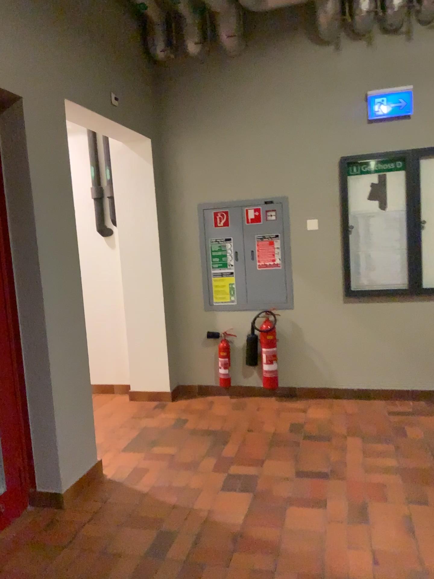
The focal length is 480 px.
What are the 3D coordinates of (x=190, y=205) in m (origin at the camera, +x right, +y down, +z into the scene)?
(-0.23, -0.68, 4.25)

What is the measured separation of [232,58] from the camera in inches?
157

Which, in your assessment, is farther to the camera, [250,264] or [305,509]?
[250,264]

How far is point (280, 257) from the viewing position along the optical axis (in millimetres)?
4086

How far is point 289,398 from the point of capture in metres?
4.08

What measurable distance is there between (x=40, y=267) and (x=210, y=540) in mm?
1611

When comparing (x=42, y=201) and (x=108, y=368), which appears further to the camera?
(x=108, y=368)

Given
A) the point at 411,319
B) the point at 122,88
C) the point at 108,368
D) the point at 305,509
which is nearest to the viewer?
the point at 305,509

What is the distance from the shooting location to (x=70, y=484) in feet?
9.09

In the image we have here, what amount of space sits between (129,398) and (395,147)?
312cm

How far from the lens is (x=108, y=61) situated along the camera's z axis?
3373 millimetres

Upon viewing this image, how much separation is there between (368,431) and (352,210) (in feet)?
5.62

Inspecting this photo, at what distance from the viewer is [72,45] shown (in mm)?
2918

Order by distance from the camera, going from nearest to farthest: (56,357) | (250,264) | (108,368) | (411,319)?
1. (56,357)
2. (411,319)
3. (250,264)
4. (108,368)

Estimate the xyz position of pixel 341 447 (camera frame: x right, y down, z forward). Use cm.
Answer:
(82, 107, 313)

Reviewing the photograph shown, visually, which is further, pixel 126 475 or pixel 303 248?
pixel 303 248

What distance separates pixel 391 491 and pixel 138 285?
2.59m

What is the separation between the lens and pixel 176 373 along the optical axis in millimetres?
4426

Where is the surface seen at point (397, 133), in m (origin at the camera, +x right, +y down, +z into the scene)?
(1.42, -1.17, 3.74)

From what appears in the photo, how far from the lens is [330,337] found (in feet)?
13.3

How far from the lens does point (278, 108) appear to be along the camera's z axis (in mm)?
3955

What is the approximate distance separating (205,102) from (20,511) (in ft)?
10.9

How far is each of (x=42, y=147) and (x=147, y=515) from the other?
6.67 feet
